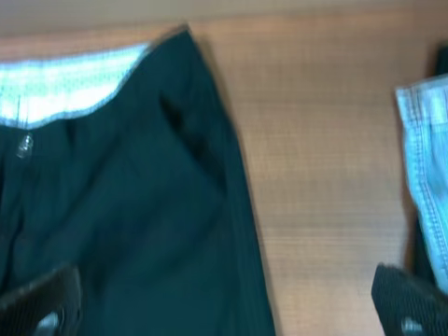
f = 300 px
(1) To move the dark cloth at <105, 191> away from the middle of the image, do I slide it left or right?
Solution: left
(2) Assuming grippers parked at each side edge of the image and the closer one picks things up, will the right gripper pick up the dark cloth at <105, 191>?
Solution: no
